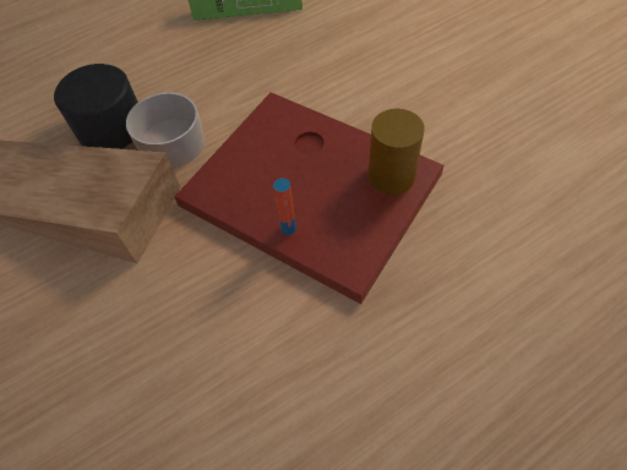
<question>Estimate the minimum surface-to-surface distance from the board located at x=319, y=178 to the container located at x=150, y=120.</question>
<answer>12 mm</answer>
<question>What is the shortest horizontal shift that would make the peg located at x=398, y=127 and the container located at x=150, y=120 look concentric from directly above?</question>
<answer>126 mm</answer>
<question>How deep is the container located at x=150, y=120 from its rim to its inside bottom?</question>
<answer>19 mm</answer>
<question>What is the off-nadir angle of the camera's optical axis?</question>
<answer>32 degrees</answer>
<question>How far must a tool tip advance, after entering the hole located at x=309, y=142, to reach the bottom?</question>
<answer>3 mm</answer>
